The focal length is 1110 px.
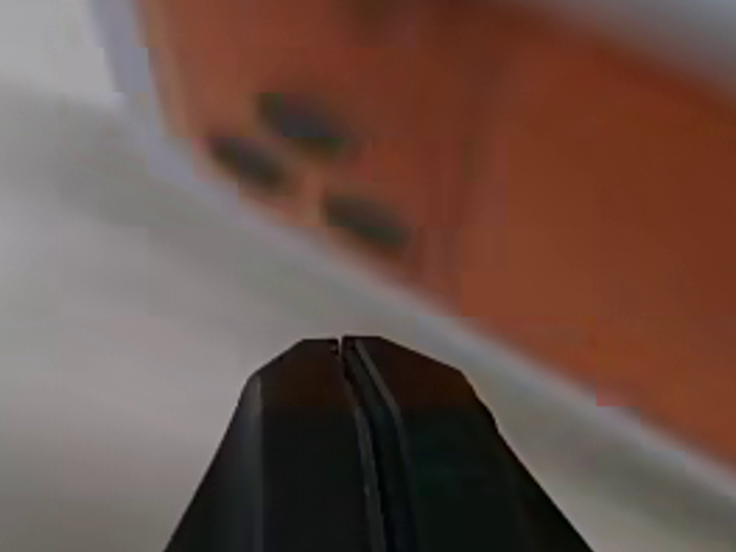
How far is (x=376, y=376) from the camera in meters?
0.081

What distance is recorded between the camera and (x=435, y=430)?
0.240 ft

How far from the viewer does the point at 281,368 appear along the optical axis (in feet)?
0.283

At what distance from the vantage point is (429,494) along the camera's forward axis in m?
0.069

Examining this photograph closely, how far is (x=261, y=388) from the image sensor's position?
0.268 ft

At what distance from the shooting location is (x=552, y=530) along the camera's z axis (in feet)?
0.227
